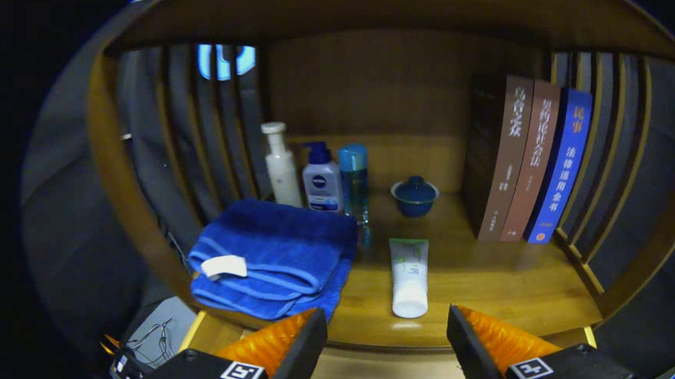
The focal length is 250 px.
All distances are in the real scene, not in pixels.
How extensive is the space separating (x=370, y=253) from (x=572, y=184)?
12.30 inches

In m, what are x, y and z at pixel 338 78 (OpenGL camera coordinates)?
(-0.008, 0.242, -0.436)

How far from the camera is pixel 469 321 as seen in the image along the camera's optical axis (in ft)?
0.33

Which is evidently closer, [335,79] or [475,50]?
[475,50]

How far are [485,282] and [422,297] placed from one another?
0.319 feet

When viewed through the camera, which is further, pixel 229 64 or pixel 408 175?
pixel 408 175

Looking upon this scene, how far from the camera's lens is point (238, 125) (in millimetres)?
415

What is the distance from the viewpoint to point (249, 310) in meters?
0.23

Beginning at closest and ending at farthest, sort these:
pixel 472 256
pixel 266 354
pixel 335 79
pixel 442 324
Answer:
pixel 266 354 < pixel 442 324 < pixel 472 256 < pixel 335 79

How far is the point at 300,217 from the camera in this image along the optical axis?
1.055 ft

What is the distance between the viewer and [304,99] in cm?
47.6

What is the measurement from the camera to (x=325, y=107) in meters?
0.47

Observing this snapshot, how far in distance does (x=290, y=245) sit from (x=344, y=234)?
68 mm

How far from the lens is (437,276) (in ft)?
0.91

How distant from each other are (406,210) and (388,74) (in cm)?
28.5

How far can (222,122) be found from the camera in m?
0.38

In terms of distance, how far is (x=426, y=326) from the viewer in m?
0.21

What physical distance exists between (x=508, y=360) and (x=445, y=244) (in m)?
0.29

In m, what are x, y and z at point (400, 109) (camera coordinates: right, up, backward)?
(0.111, 0.176, -0.439)

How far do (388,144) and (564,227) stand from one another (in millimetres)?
376

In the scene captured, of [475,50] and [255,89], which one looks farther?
[255,89]

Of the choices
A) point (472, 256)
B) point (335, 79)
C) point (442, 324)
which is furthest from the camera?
point (335, 79)

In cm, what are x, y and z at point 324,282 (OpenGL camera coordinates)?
(-1.6, -10.5, -23.6)
